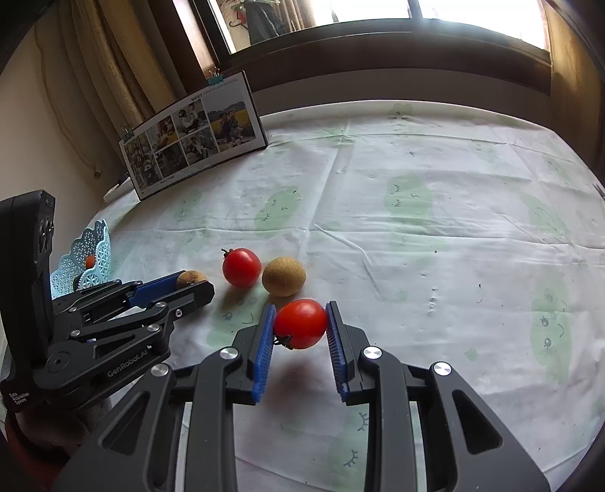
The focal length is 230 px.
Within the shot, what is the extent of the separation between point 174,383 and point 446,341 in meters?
0.132

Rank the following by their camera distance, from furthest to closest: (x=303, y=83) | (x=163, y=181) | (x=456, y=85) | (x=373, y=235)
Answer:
(x=303, y=83) > (x=456, y=85) > (x=163, y=181) > (x=373, y=235)

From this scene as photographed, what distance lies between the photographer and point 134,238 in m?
0.291

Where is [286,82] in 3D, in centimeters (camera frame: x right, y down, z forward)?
(-4.3, -51.2, 57.8)

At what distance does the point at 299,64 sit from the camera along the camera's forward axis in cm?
52.2

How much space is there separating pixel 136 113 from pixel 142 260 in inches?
28.42

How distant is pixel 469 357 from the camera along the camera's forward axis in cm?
9.3

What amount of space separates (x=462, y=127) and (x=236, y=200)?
1.130ft

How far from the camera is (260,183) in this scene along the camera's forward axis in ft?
0.883

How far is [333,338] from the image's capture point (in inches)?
3.63

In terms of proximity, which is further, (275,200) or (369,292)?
(275,200)

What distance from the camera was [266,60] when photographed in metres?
0.529

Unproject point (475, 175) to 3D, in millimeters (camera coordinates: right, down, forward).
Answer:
(181, -77, 182)

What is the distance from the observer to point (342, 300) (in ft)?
0.469

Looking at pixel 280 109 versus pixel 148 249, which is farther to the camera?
pixel 280 109

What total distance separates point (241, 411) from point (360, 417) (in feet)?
0.227

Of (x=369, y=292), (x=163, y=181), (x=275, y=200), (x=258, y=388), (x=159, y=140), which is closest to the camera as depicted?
(x=258, y=388)

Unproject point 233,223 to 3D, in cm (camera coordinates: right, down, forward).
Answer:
(-6.9, -2.7, 23.1)

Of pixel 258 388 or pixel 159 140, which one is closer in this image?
pixel 258 388

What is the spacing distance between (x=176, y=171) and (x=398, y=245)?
1.281 feet

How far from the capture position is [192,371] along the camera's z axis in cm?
7.0

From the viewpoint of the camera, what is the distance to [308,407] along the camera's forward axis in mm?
105

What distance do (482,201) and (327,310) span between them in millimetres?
173
